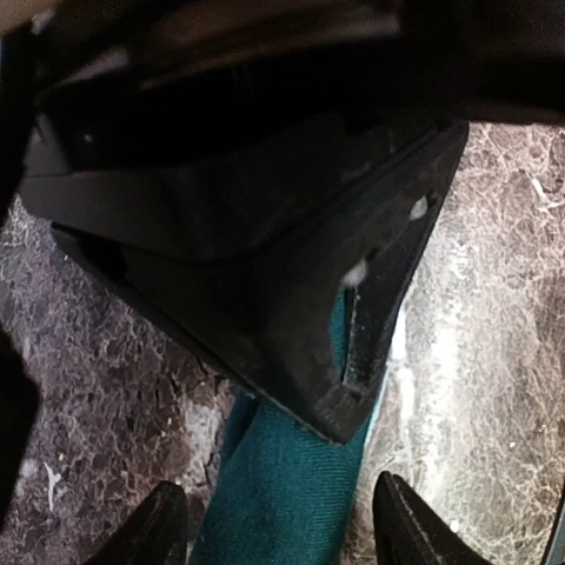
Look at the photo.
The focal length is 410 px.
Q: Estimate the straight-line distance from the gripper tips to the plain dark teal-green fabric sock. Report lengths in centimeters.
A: 0.6
